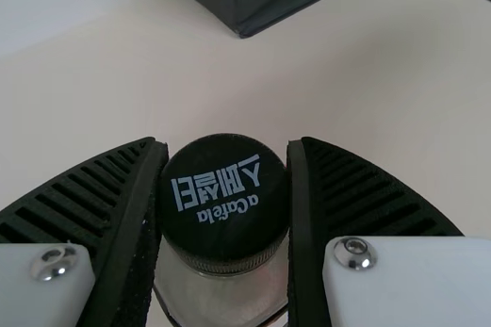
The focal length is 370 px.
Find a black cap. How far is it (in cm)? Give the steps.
Pixel: (225, 189)
Opposite edges: (223, 134), (223, 273)
Apparent size = 273 - 134 = 139 px
Actual size ~ 4.0 cm
Distance = focal length * actual size / apparent size = 370 * 4.0 / 139 = 10.6 cm
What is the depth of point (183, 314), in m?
0.12
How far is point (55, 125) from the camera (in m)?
0.34
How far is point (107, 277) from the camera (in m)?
0.07
